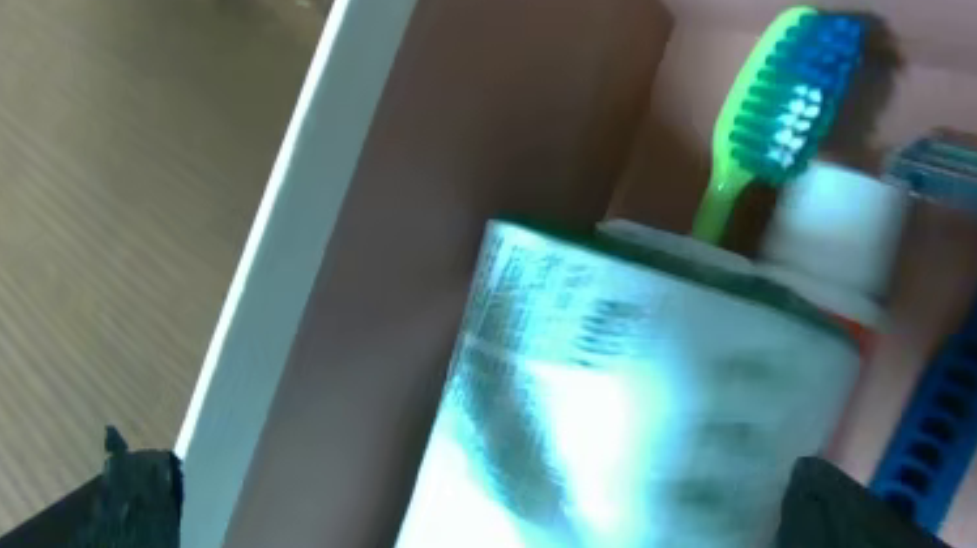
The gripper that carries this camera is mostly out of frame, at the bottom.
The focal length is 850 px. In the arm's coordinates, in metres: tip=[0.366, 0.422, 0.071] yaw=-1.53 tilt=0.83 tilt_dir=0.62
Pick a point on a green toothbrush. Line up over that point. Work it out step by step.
Green toothbrush: pixel (805, 58)
Where the gripper would land: (565, 509)
Gap right in the image ≈ 0.032 m
Gap up in the image ≈ 0.069 m
Image right, in the arm's axes = (cos(yaw), sin(yaw)) = (cos(-1.53), sin(-1.53)) = (0.041, -0.999)
Image up, in the arm's axes = (-sin(yaw), cos(yaw)) = (0.999, 0.041)
Move = gap right * image right + gap up * image up = 0.032 * (0.041, -0.999) + 0.069 * (0.999, 0.041) = (0.070, -0.029) m
Target = tip + move = (0.366, 0.422) + (0.070, -0.029) = (0.436, 0.393) m
Length of the move = sqrt(0.070^2 + (-0.029)^2) = 0.076 m
Already lined up (within 0.02 m)? 0.076 >= 0.02, so no
